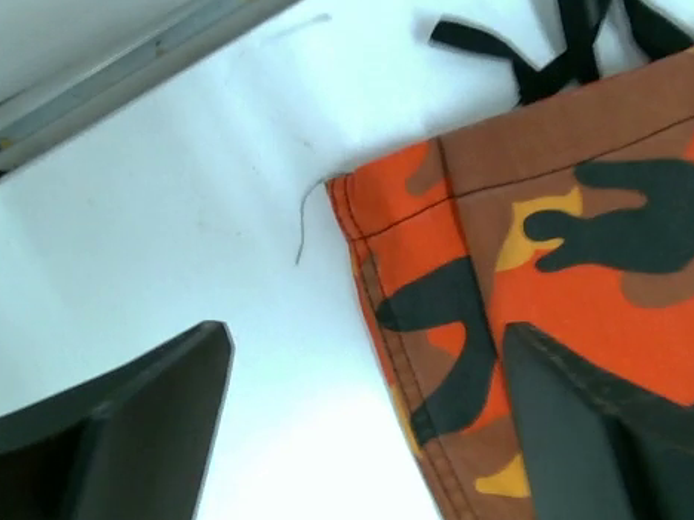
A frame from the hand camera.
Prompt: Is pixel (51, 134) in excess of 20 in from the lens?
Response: Nope

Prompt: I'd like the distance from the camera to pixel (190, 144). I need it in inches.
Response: Roughly 9.0 in from the viewpoint.

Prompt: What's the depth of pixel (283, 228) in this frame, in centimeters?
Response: Maybe 22.7 cm.

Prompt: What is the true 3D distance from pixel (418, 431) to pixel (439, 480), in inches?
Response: I'd say 0.9 in.

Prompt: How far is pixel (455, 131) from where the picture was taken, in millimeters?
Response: About 201 mm.

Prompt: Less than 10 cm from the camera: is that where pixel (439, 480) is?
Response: Nope

